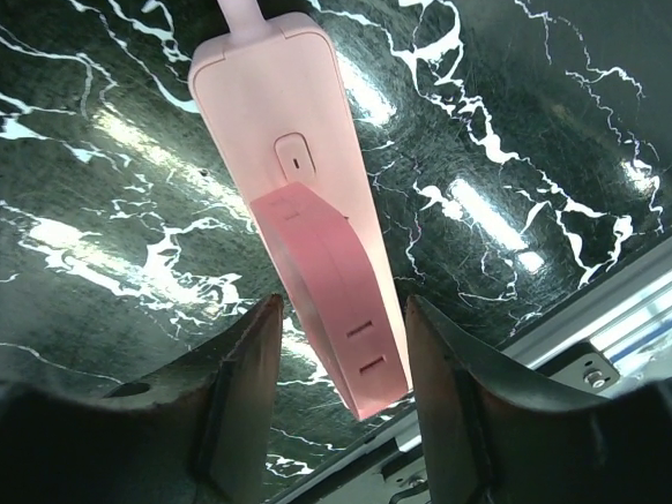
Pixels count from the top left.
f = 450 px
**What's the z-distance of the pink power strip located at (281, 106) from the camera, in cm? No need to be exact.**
Close to 14 cm.

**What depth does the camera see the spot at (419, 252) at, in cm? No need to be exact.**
I'd estimate 23 cm.

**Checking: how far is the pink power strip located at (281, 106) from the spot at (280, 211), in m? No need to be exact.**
I get 0.03 m.

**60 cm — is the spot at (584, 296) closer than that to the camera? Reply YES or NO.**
YES

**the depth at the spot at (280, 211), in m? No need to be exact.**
0.13 m from the camera.

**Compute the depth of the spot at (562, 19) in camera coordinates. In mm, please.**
165 mm, roughly.

